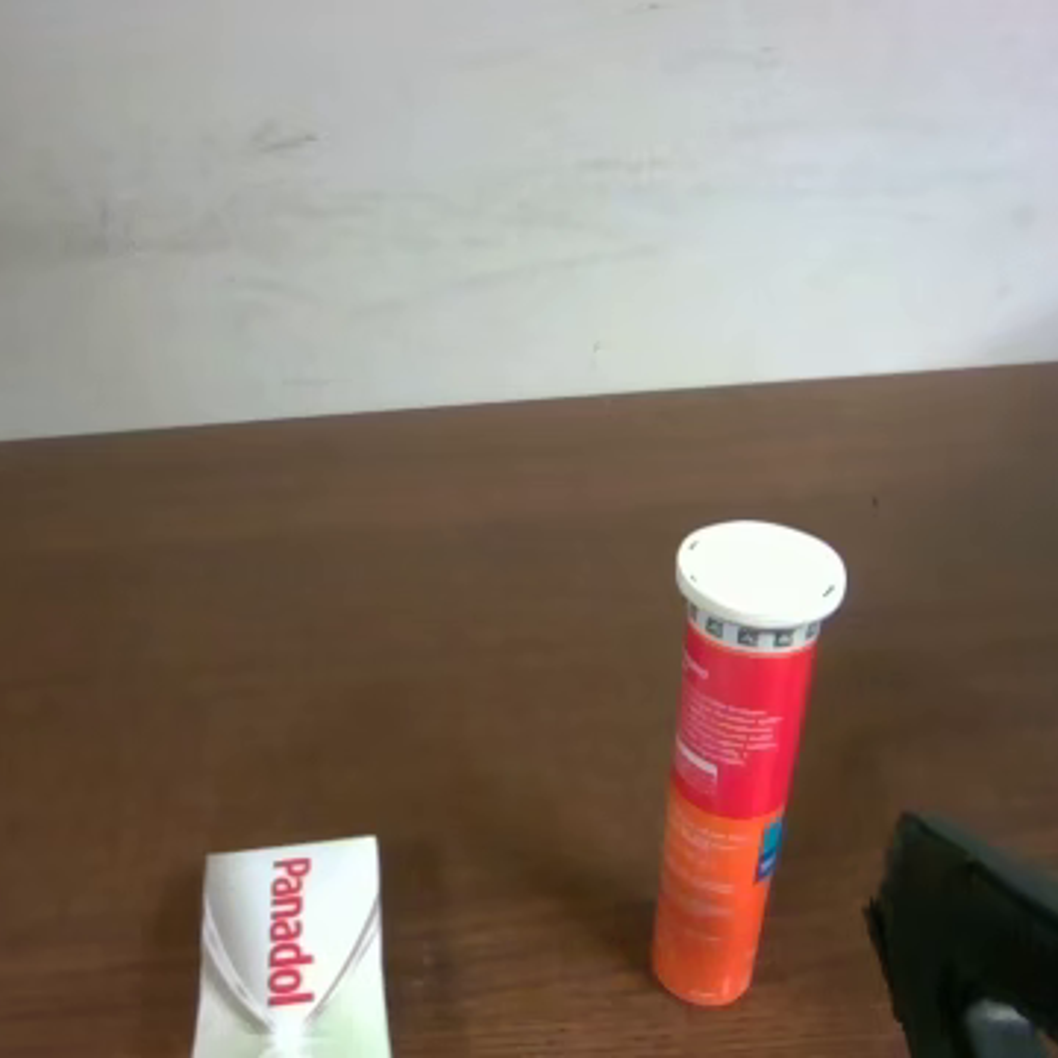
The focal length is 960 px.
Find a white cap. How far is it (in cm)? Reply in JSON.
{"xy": [759, 574], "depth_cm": 19.9}
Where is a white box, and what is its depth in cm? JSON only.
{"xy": [289, 897], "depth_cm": 26.2}
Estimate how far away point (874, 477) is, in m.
0.512
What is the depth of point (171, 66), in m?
0.520
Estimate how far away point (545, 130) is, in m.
0.549
